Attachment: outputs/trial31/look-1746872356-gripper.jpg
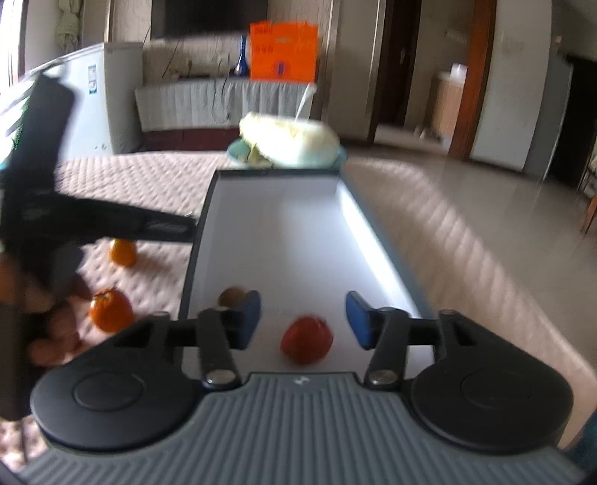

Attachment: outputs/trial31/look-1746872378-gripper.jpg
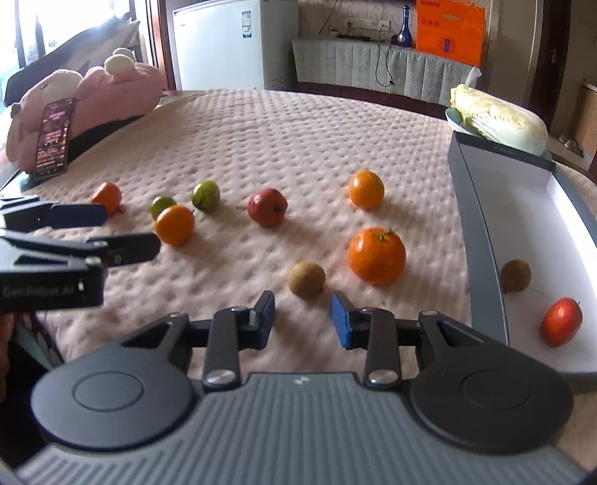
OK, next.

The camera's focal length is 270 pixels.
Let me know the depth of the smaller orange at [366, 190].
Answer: 233 mm.
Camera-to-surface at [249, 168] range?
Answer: 311 mm.
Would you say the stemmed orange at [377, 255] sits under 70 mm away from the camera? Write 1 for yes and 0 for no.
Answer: 0
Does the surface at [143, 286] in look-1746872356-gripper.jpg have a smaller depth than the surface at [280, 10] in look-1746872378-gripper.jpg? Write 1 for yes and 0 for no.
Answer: 1
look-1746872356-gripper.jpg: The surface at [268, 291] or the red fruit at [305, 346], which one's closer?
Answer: The red fruit at [305, 346].
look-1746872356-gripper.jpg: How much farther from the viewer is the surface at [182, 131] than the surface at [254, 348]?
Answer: 1497 mm.
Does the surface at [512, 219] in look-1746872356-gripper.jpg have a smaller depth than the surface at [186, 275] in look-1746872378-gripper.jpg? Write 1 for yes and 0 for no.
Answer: 0
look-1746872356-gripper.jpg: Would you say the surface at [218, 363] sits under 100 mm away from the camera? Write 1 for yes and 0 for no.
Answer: 1
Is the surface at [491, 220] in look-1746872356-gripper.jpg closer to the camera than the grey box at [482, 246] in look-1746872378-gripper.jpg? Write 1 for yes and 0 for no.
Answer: 0
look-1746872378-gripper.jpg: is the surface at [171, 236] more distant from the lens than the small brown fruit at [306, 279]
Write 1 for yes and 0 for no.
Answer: 1
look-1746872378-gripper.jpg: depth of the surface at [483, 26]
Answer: 956 mm.
